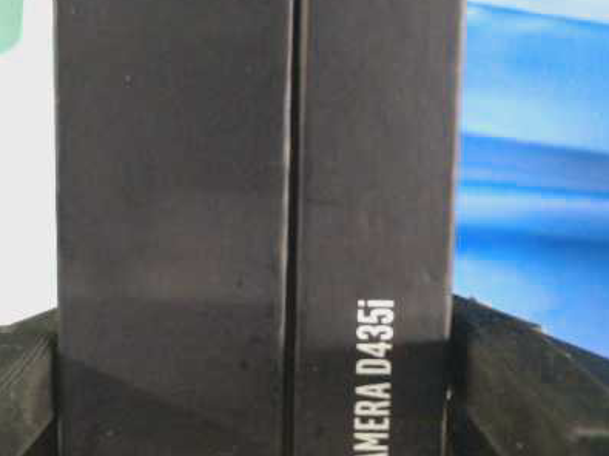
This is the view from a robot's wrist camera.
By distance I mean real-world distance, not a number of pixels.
- Measure point column 261, row 388 to point column 136, row 46, straight line.
- 4.3 centimeters
- Tell me how far into the scene point column 261, row 388 sits, measured from the camera.
- 12.1 centimeters
- Give me the range from the camera to point column 136, row 46.
- 10.8 centimeters
- Compute the norm of the vector from point column 36, row 424 to point column 387, row 168.
- 5.2 centimeters
- How far back from the lens is point column 387, row 168?
- 11.2 centimeters
